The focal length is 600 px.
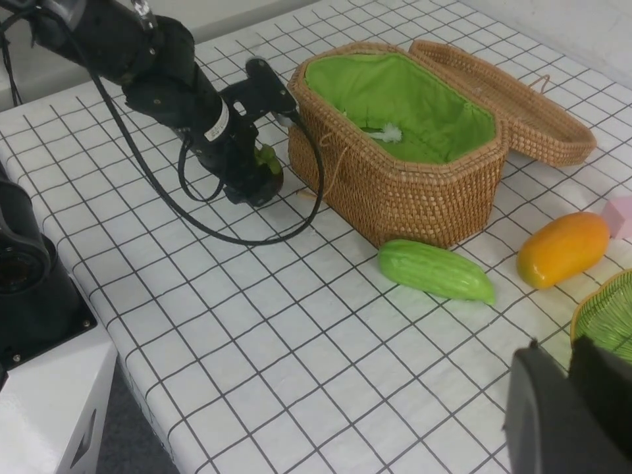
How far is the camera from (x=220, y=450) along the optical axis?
1.734 ft

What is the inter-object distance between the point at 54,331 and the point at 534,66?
80.1 cm

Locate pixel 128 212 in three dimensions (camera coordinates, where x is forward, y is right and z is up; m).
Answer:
(0.742, -0.231, 0.030)

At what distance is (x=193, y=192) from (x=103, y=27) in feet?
1.065

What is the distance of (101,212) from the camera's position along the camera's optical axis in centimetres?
74.3

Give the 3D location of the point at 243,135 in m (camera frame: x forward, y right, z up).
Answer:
(0.610, -0.073, 0.103)

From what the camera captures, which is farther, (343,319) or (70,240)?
(70,240)

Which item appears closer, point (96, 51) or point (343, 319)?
point (96, 51)

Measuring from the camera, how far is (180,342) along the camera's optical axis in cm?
60.8

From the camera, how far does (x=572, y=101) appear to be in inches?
35.25

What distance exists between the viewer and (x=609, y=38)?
0.926 metres

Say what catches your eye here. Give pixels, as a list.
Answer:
- white label band (219, 123)

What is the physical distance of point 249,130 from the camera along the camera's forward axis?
0.618 m

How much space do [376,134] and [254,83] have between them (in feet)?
0.753

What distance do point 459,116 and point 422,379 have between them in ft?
1.050

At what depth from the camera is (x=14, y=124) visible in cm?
87.5

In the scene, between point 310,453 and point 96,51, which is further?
point 310,453

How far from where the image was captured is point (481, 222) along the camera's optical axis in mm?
691
